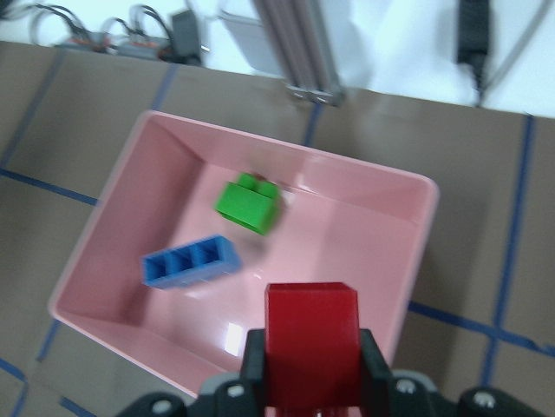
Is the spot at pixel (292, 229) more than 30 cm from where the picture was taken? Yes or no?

Yes.

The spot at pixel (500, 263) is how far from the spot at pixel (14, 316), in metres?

0.602 m.

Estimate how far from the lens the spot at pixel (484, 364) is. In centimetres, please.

37.3 cm.

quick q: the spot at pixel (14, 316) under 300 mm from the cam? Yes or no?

No.

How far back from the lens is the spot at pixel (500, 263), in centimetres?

39.6 cm.

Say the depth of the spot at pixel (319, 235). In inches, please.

17.9 in.

